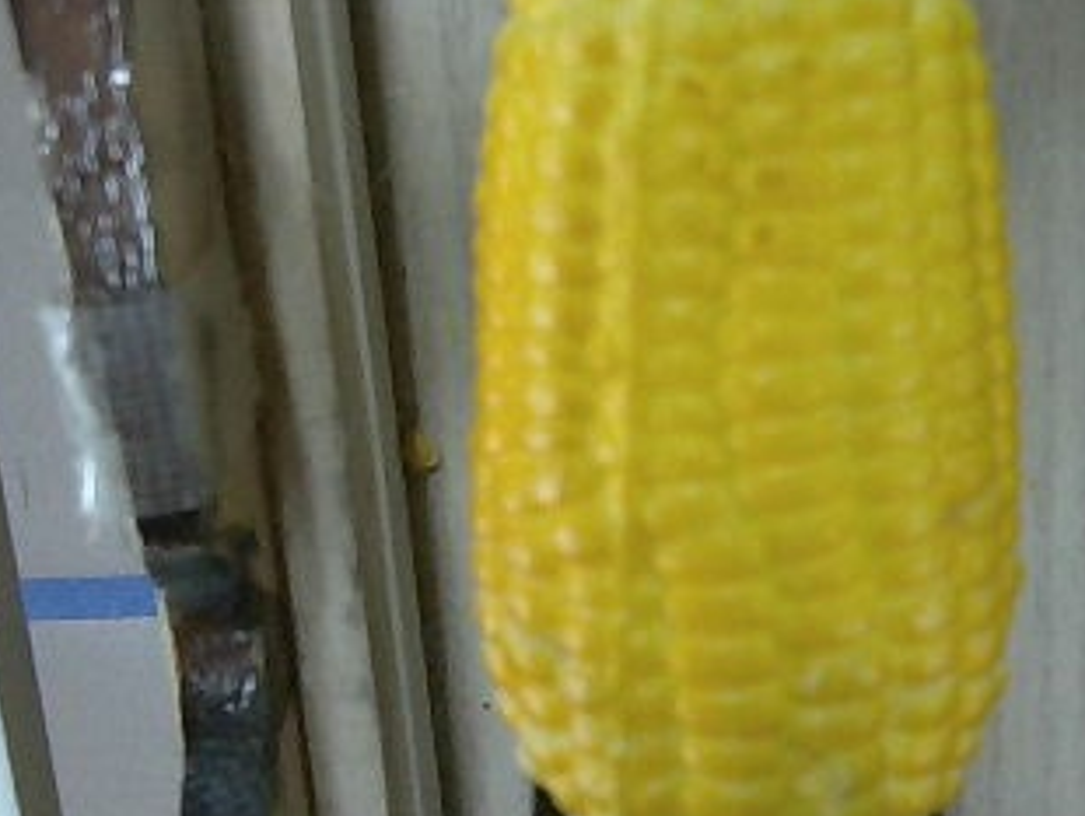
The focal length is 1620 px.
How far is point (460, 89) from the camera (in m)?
0.191
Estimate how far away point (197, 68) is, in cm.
15.7
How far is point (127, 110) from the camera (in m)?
0.140
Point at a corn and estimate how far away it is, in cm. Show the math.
Position in the image: (743, 302)
Endpoints: (481, 309), (1005, 300)
Apparent size = √((1005 − 481)² + (309 − 300)²) = 524 px
Real size ≈ 4.0 cm
Depth = focal length × real size ÷ apparent size = 1620 × 4.0 ÷ 524 = 12.4 cm
